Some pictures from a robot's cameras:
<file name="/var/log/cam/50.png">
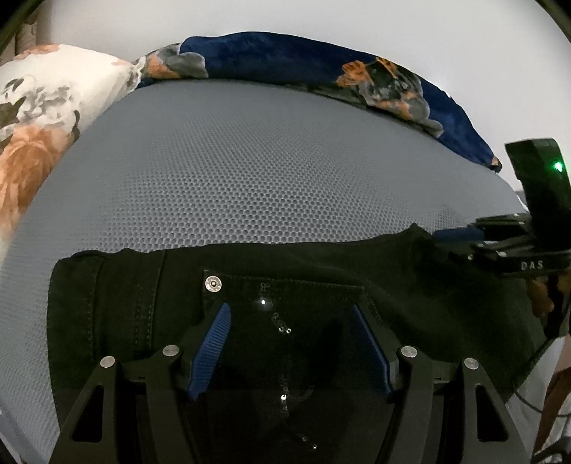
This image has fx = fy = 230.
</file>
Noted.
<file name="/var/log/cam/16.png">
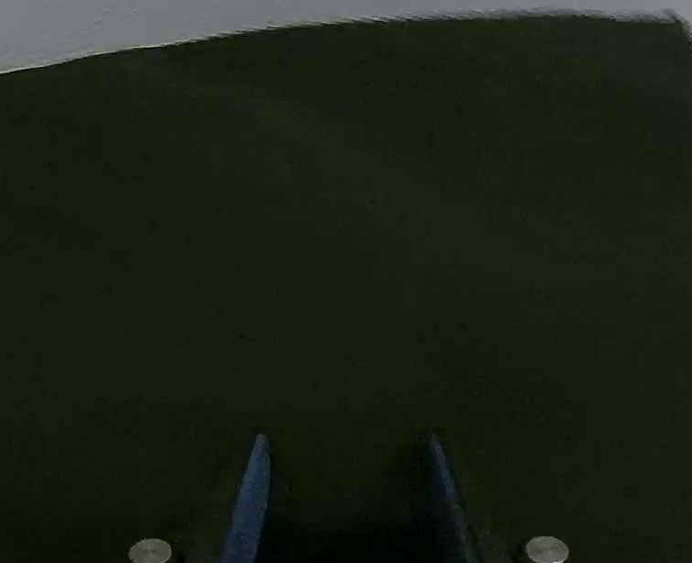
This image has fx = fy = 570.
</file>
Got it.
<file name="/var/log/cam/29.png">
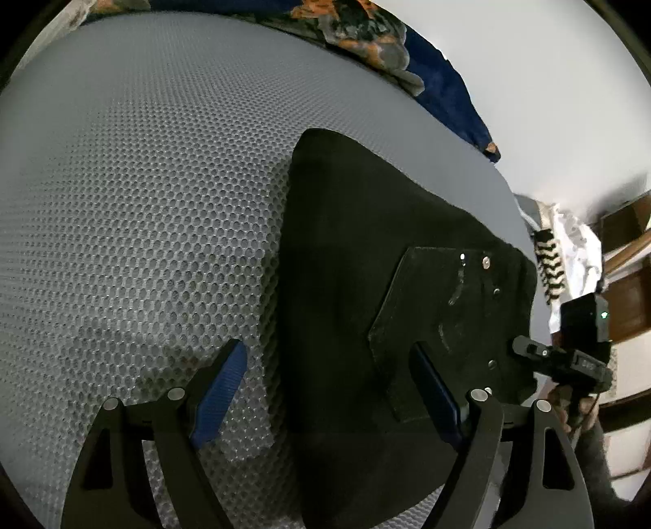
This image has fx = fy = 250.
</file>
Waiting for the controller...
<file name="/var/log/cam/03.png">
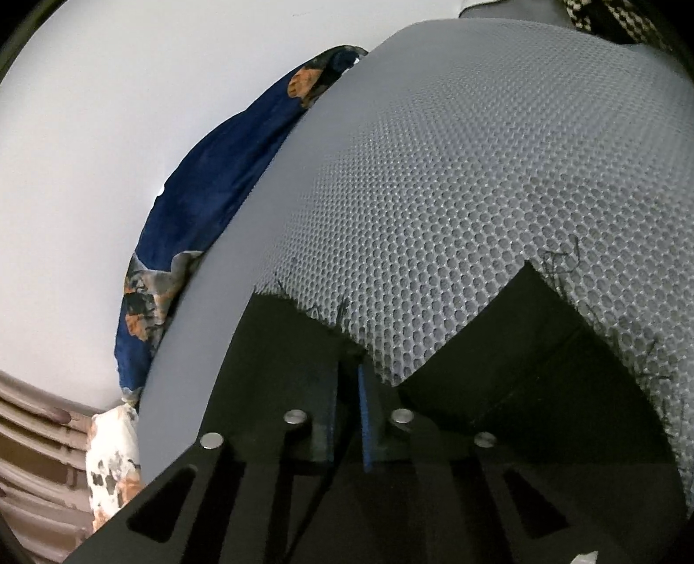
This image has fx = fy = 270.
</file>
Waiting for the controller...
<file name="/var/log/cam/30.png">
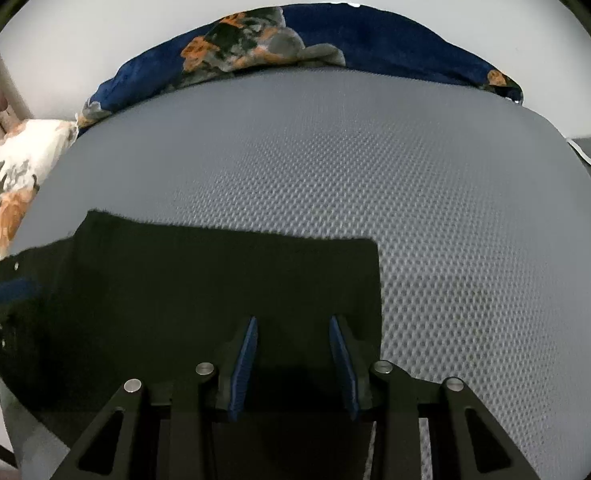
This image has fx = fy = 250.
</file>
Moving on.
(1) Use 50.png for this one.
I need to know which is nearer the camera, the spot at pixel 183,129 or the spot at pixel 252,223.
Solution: The spot at pixel 252,223.
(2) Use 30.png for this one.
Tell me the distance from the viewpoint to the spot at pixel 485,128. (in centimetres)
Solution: 22.9 centimetres.
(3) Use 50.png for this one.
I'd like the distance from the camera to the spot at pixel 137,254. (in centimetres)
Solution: 13.4 centimetres.
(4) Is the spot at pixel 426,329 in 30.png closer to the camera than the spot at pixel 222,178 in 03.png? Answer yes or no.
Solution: Yes.
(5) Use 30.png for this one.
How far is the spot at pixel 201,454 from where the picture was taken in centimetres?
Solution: 4.0 centimetres.
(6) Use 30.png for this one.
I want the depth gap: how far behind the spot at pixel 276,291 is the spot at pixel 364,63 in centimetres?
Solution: 16.4 centimetres.
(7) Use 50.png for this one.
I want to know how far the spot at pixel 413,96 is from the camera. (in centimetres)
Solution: 37.8 centimetres.
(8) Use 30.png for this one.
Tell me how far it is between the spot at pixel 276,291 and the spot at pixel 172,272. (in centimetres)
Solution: 7.7 centimetres.
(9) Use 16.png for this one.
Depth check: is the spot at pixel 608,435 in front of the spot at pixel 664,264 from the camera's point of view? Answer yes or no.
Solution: Yes.
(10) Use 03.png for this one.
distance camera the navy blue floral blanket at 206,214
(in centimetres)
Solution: 34.6 centimetres.
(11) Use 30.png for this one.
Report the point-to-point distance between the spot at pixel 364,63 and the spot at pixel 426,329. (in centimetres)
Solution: 38.1 centimetres.
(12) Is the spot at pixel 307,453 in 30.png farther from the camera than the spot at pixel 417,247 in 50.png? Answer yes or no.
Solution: No.
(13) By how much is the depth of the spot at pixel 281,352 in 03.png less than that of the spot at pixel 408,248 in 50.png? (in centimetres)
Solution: 3.0 centimetres.
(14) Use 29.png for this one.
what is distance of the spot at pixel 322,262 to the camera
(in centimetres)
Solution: 13.8 centimetres.
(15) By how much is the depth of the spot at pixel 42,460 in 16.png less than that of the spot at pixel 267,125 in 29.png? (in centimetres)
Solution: 4.3 centimetres.
